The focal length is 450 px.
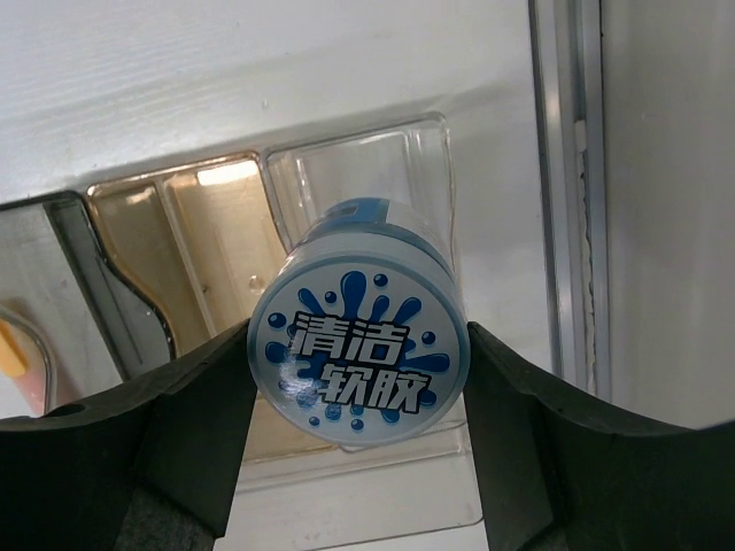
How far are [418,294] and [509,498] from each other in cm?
5.1

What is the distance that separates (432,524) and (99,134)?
30.4 cm

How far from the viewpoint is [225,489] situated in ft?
0.37

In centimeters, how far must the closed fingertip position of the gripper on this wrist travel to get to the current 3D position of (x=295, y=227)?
13.0

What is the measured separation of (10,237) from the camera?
0.26 metres

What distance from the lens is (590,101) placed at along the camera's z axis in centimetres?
28.3

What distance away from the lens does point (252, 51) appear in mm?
234

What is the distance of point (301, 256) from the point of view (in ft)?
0.40

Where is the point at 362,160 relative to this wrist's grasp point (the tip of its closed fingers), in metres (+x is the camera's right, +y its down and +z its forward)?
(-0.003, -0.082, 0.105)

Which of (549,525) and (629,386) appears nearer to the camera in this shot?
(549,525)

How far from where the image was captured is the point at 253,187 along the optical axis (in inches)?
10.13

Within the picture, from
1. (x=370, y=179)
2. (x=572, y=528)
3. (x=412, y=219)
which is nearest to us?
(x=572, y=528)

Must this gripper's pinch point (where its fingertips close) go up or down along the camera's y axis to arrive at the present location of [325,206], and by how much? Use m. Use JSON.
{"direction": "up", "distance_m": 0.057}

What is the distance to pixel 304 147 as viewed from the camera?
0.25m

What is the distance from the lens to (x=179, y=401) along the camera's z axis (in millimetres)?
87

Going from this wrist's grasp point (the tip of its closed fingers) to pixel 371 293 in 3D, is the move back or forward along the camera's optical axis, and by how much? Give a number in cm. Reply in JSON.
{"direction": "back", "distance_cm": 3.2}

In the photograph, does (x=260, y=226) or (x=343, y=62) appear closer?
(x=343, y=62)

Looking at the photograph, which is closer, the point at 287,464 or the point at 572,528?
the point at 572,528

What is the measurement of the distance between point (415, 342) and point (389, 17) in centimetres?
18.4

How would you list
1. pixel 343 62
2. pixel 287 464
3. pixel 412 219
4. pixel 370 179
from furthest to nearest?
pixel 287 464
pixel 370 179
pixel 343 62
pixel 412 219

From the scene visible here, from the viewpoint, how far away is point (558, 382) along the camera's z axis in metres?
0.09

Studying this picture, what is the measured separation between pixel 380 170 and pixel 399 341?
0.15 metres

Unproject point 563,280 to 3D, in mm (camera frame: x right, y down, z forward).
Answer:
(122, 6, 296)

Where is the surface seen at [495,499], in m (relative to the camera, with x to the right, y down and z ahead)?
(0.027, 0.051, 0.101)

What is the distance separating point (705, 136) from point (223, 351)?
8.53 inches

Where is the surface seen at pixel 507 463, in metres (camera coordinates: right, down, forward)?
(0.027, 0.039, 0.092)

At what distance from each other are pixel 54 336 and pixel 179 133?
160mm
